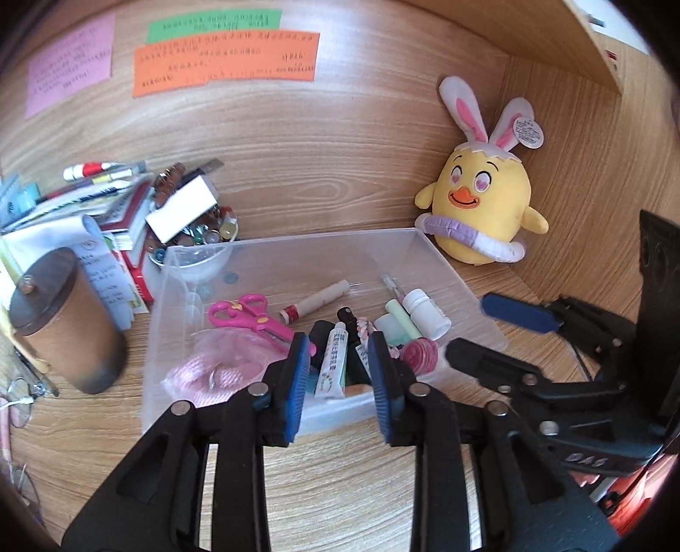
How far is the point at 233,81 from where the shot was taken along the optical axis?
206 millimetres

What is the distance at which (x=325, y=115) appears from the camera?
0.275 m

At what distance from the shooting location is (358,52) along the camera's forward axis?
225mm

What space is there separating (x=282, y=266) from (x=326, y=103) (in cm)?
20.0

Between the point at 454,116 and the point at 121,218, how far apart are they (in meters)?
0.426

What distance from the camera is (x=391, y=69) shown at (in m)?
0.251

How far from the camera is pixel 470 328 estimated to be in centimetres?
20.8

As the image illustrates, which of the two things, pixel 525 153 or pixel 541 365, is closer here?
pixel 541 365

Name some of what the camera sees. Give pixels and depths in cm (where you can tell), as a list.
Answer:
- desk [323,483]: 14.7 cm
- clear plastic bin [450,271]
- ointment tube [333,364]: 16.9 cm

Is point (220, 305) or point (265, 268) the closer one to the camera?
point (220, 305)

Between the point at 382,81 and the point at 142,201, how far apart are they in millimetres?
311

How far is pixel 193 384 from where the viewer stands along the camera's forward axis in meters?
0.106

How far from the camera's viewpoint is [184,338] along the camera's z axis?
0.190 metres

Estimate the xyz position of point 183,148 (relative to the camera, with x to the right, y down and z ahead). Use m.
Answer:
(-0.179, -0.144, 0.234)

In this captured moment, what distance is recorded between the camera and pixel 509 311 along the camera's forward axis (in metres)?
0.146

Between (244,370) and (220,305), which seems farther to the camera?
(220,305)

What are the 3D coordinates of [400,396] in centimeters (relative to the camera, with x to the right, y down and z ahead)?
(1.9, 3.9, 7.5)

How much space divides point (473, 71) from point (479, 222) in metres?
0.249
